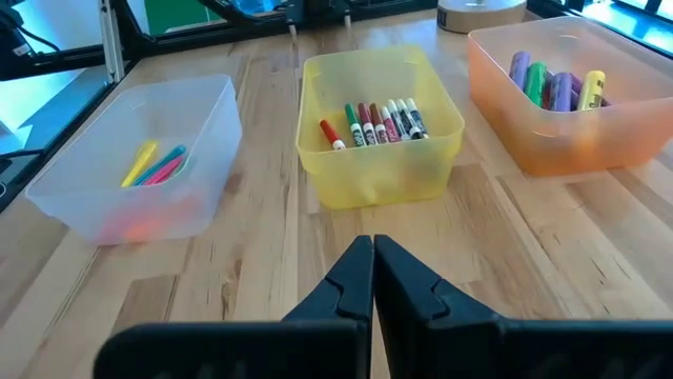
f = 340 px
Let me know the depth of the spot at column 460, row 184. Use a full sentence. From the lens, the spot at column 460, row 184 is about 29.8 cm away.
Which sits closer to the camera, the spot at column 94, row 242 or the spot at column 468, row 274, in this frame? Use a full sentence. Between the spot at column 94, row 242 and the spot at column 468, row 274, the one more in the foreground is the spot at column 468, row 274.
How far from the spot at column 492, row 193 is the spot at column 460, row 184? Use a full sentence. The estimated distance from the spot at column 492, row 193 to the spot at column 460, row 184 is 2.7 cm.
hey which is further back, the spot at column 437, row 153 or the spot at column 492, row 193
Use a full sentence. Between the spot at column 437, row 153 and the spot at column 492, row 193, the object deeper in the scene is the spot at column 492, row 193.
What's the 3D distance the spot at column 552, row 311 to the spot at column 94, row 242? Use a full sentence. Measured point to point, the spot at column 552, row 311 and the spot at column 94, row 242 are 35.6 cm apart.
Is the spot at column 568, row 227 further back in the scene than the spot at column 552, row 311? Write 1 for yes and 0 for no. 1
